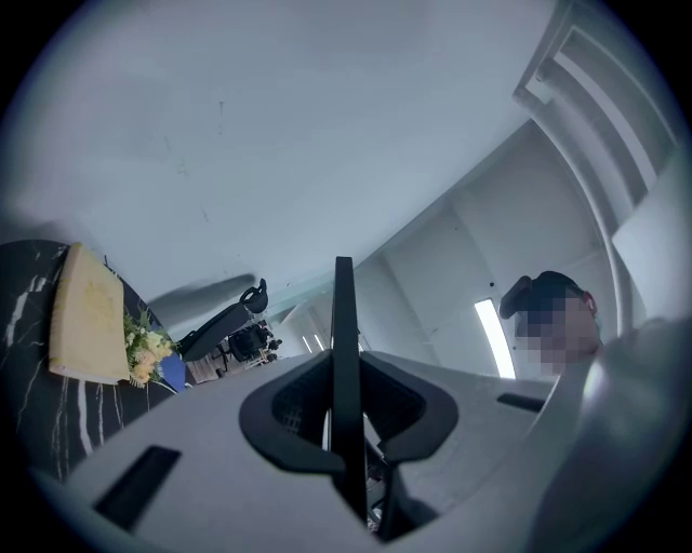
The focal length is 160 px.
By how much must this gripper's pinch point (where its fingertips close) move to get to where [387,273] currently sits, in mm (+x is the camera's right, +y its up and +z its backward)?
(814, 103, -3144)

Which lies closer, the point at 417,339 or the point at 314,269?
the point at 314,269

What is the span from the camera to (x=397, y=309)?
3079mm

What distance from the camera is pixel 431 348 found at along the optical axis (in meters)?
2.898

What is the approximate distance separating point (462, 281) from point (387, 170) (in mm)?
2226

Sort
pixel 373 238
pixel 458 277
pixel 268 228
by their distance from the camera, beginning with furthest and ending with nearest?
1. pixel 458 277
2. pixel 373 238
3. pixel 268 228

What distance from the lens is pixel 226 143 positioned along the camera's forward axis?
22.0 centimetres

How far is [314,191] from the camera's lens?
0.506 meters

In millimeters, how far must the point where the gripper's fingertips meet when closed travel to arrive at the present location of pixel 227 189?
456

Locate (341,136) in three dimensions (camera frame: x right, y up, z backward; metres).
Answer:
(-0.015, 0.358, -0.342)

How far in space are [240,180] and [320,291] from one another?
2.028m

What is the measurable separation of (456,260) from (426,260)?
1.632ft

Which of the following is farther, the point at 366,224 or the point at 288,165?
the point at 366,224

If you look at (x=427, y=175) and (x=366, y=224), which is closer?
(x=427, y=175)

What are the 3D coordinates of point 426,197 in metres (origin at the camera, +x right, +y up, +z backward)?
(0.575, 0.575, -1.047)

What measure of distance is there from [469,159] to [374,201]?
67.7 centimetres

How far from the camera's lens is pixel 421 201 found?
3.573ft

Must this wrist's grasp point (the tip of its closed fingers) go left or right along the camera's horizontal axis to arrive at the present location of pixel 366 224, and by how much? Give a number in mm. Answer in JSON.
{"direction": "right", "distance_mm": 114}

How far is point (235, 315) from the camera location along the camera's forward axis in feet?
2.306

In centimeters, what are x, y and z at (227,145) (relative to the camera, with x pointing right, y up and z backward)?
(-23.6, 25.9, -22.6)

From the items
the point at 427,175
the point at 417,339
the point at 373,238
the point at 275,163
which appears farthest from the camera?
the point at 417,339

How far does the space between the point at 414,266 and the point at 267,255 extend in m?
2.504

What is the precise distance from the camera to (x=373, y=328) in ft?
8.992

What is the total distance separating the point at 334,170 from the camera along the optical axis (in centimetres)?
45.3

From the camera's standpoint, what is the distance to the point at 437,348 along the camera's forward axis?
9.159ft

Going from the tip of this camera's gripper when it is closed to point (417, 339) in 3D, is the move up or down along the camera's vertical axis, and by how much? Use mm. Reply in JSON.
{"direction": "down", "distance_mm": 1247}

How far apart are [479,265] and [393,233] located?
4.469ft
